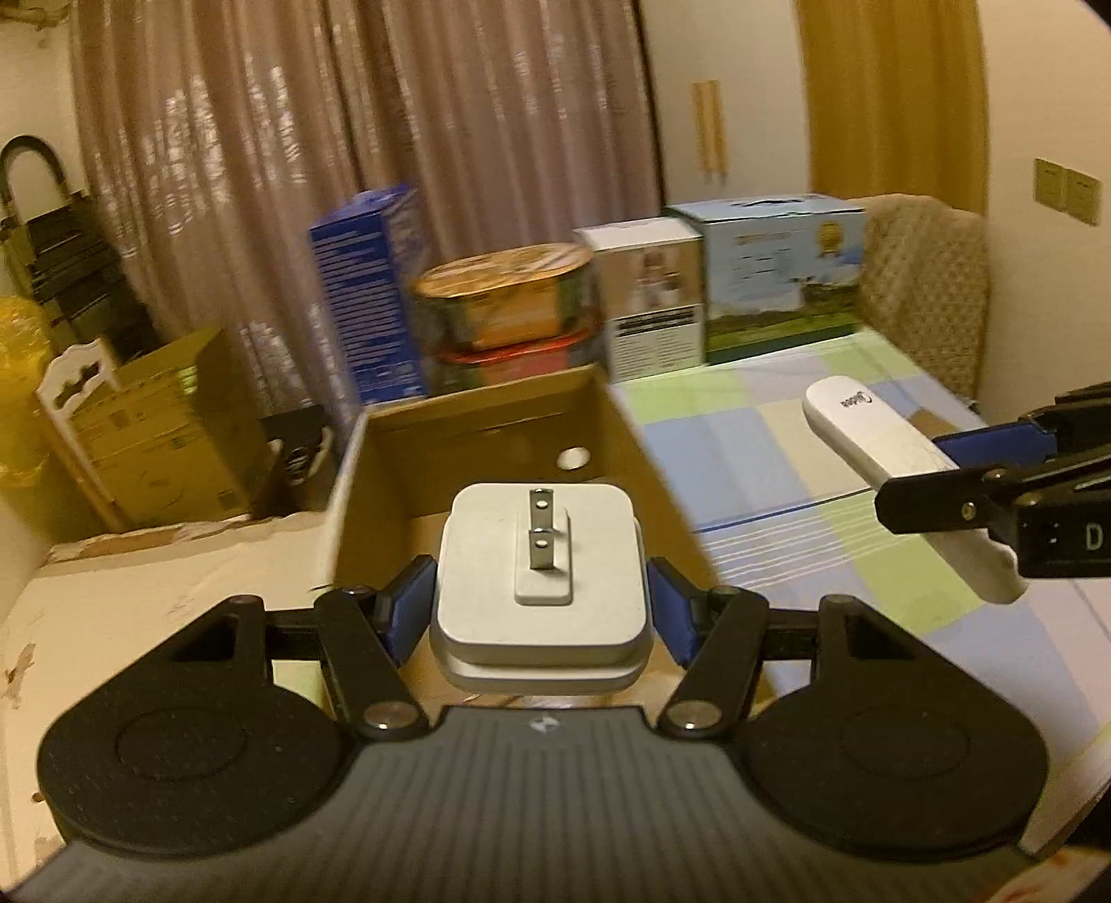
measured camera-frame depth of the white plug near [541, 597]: 12.5 centimetres
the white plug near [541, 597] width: 5.4 centimetres
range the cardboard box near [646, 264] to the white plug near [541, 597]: 53.7 centimetres
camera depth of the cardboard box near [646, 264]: 58.6 centimetres
